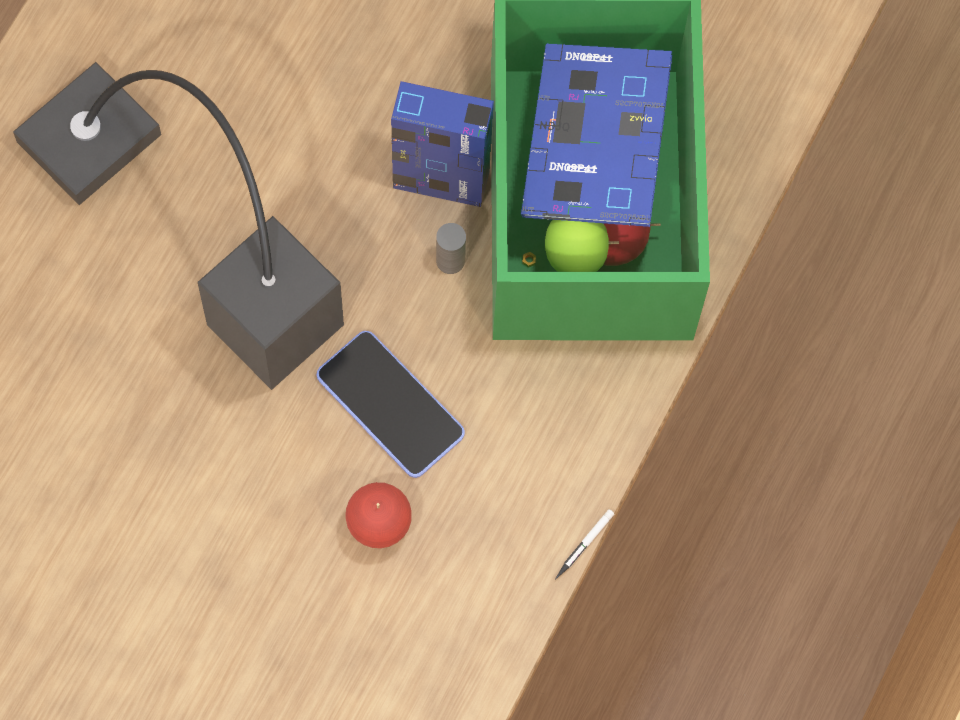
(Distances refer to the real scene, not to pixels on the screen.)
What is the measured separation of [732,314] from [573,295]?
3.807 feet

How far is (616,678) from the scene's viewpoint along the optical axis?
363.0cm

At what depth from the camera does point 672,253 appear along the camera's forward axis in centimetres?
281.2

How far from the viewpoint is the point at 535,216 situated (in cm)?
269.7

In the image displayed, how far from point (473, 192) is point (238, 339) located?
28.4 centimetres

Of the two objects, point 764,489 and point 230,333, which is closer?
point 230,333

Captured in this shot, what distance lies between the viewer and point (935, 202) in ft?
12.625

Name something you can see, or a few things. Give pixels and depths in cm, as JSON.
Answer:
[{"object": "cylinder", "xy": [450, 248], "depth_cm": 274.0}, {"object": "phone", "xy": [390, 404], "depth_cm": 275.1}]

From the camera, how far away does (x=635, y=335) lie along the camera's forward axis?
109.09 inches

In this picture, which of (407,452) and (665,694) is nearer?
(407,452)

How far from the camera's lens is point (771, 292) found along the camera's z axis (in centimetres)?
380.2

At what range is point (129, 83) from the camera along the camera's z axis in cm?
274.9

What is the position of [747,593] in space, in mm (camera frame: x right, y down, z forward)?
(351, 306, 3669)

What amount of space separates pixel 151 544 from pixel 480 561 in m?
0.319

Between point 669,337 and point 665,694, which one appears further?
point 665,694

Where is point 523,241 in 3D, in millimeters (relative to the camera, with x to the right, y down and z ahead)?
(44, -119, 2813)

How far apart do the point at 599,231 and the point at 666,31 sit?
0.761 feet

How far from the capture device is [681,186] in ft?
9.221
